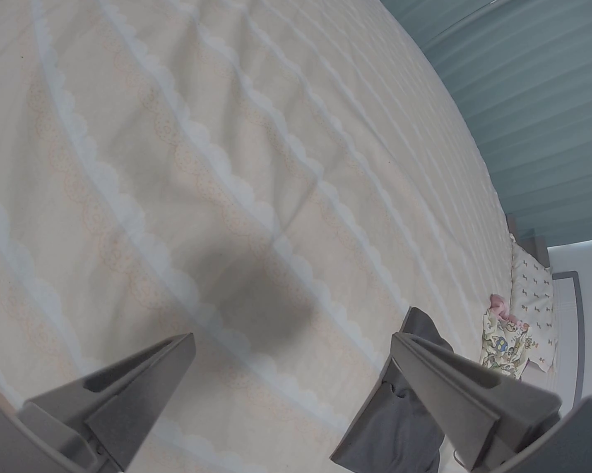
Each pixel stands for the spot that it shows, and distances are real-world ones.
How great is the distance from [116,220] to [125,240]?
14mm

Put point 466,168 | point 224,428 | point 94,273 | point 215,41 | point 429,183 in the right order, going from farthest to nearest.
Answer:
point 466,168
point 429,183
point 215,41
point 224,428
point 94,273

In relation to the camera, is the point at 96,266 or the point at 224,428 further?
the point at 224,428

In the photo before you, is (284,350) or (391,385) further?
(391,385)

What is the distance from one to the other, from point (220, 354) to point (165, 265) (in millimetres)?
69

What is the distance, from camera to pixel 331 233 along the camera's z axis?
0.652ft

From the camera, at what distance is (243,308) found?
14.4 cm

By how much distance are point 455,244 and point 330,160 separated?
0.34 m

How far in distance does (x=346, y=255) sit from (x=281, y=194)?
0.280 feet

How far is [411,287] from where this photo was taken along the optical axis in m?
0.26

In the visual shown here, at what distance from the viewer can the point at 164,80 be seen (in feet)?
0.43

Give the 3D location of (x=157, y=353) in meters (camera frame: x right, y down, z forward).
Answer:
(-0.053, 0.045, 0.067)

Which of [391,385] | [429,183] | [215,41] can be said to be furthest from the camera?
[429,183]

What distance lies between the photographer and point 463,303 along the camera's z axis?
366 millimetres

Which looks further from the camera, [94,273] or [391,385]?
[391,385]

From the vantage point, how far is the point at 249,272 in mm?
151

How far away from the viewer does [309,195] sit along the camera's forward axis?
0.630 feet

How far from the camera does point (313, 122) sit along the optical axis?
211mm

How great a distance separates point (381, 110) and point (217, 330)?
0.37 meters

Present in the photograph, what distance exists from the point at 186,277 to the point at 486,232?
832 millimetres

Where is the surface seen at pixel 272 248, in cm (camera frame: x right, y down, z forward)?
(-1.8, 0.9, 16.4)

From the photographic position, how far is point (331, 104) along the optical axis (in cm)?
23.4

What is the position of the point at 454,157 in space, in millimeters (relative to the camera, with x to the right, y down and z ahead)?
(444, -218, 497)
